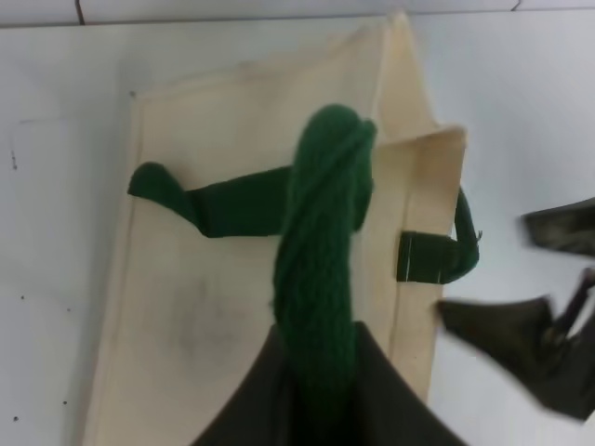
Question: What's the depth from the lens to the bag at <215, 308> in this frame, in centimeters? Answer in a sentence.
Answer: The z-distance from the camera to the bag at <215, 308> is 44.2cm.

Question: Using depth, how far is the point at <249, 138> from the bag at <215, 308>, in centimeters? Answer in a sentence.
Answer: In the real scene, the point at <249, 138> and the bag at <215, 308> are separated by 13.7cm, point to point.

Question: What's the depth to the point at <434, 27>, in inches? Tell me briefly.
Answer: The point at <434, 27> sits 21.4in from the camera.

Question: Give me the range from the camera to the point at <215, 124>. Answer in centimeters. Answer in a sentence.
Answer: Seen from the camera, the point at <215, 124> lies at a depth of 46.4cm.

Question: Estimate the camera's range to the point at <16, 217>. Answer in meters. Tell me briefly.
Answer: The point at <16, 217> appears at a camera distance of 0.440m.

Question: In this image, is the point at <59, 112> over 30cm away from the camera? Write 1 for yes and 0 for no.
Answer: 1

